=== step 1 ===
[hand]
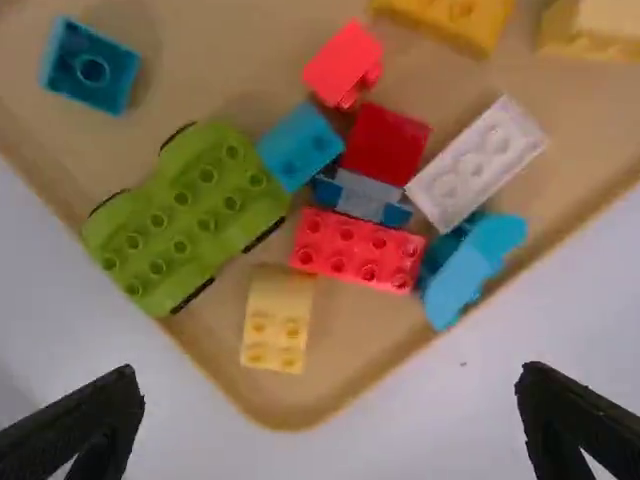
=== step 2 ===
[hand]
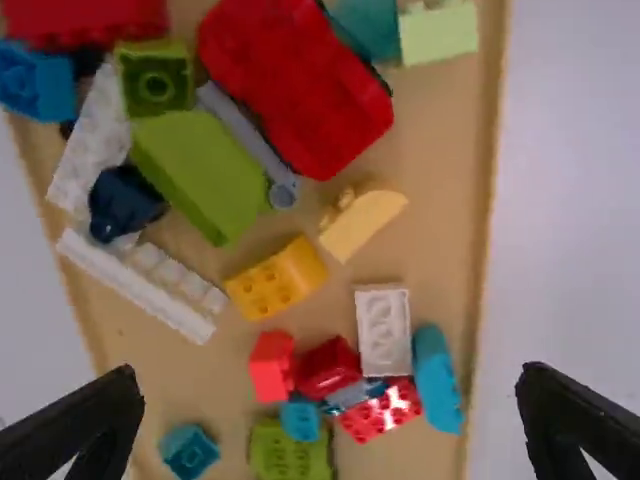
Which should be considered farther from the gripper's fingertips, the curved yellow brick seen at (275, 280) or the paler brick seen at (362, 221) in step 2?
the curved yellow brick
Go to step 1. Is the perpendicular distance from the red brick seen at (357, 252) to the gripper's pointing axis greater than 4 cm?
nope
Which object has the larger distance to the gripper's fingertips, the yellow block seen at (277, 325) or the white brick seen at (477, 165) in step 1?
the white brick
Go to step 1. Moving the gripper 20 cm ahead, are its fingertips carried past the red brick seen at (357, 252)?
yep
